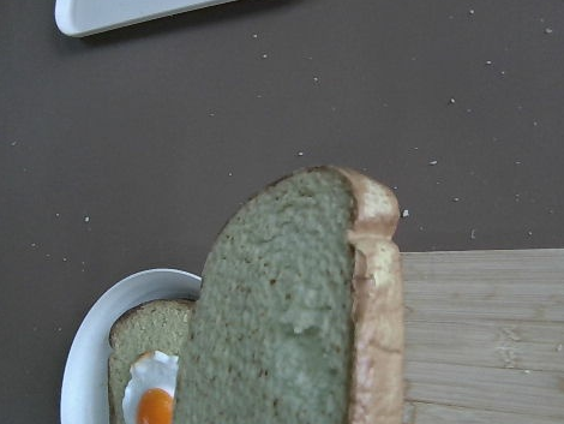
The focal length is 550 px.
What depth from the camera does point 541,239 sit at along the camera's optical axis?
30.4cm

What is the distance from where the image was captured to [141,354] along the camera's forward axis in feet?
1.190

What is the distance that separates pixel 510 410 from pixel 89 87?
0.443 meters

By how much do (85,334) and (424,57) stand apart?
0.309 m

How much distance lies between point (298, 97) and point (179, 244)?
0.148 metres

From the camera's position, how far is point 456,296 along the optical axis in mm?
309

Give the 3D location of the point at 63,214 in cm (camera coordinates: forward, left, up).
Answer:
(52.2, 20.2, -0.2)

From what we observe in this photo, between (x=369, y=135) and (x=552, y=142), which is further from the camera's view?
(x=369, y=135)

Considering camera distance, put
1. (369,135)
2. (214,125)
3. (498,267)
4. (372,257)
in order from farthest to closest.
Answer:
(214,125)
(369,135)
(498,267)
(372,257)

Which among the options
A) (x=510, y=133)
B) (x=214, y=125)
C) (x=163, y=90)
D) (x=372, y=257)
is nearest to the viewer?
(x=372, y=257)

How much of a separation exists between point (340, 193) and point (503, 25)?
23.7cm

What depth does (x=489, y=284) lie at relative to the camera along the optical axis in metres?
0.299

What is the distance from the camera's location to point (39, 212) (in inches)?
21.32

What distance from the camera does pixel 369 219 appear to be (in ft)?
0.492

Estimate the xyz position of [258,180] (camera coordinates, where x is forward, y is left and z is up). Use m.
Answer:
(0.410, 0.017, 0.023)

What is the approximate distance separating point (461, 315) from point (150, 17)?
1.180ft

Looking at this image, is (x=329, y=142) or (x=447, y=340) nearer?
(x=447, y=340)

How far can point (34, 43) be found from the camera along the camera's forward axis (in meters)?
0.582

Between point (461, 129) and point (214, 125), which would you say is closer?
point (461, 129)

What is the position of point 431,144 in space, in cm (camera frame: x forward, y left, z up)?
(34.5, -9.4, 4.2)

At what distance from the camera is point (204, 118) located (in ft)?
1.463

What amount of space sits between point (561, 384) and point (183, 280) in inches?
9.37

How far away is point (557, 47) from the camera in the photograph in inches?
12.32
